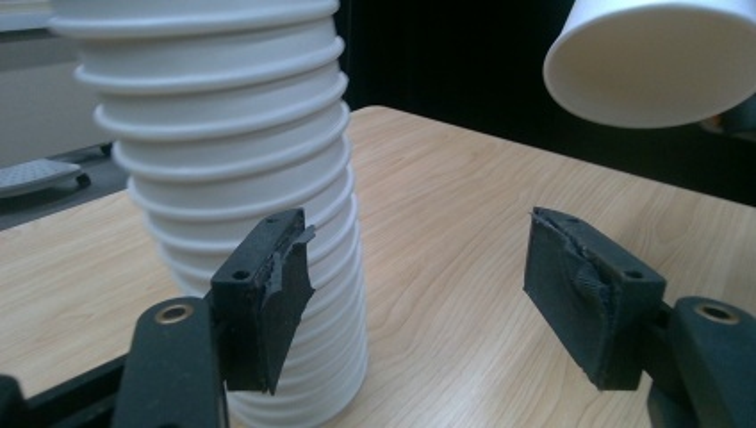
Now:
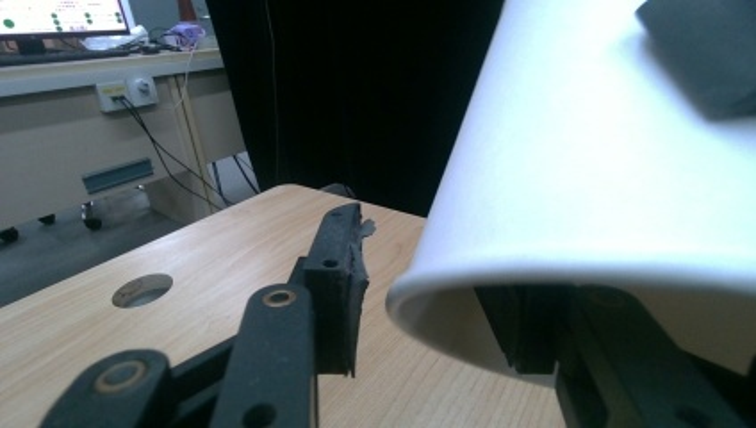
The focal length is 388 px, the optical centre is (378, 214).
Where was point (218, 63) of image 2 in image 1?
out of view
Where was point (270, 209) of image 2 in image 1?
[365, 122]
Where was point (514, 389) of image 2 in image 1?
hidden
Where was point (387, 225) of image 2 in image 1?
[464, 139]
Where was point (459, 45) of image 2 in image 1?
out of view
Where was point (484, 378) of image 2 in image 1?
hidden
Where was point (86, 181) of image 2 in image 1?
hidden
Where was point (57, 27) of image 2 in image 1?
out of view
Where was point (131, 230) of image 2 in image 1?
hidden
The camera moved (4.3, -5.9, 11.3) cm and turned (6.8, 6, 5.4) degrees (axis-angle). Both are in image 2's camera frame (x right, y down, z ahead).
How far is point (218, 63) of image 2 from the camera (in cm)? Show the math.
Match in image 1: out of view, so can't triangulate
Depth ~ 146.0 cm
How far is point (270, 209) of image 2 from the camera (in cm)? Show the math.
Match in image 1: (365, 122)
Lens distortion: small
Corrected for the turn = (365, 122) rotated by (-6.8, -6, -5.4) degrees = (318, 172)
Parallax in x = 318 - 270 = 48 px
Pixels from centre = 318 - 378 = -60 px
Depth = (focal length * move right - pixels from centre * move ahead) / parallax = (388 * 4.3 - (-60) * 11.3) / 48 = (1668.4 - (-678)) / 48 = 2346.4 / 48 = 48.9 cm
